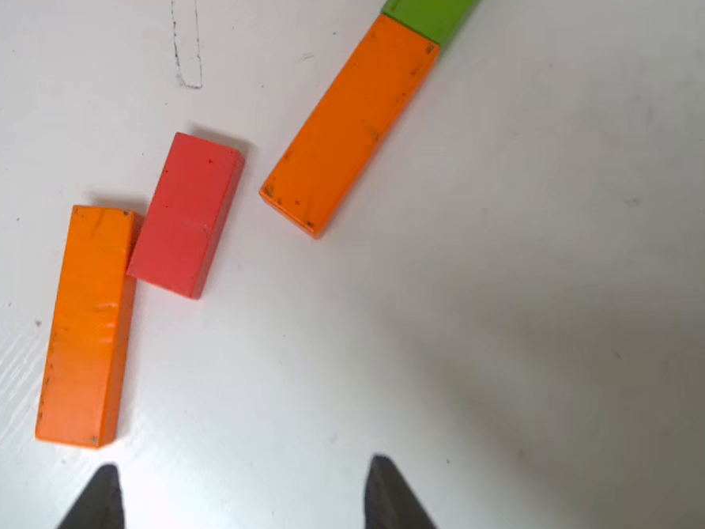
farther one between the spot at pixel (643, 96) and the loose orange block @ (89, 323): The spot at pixel (643, 96)
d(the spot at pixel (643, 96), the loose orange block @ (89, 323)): 23.9 cm
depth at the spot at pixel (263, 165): 22.8 cm
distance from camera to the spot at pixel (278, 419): 21.5 cm
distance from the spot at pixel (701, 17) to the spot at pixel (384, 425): 20.1 cm
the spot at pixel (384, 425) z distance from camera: 21.8 cm
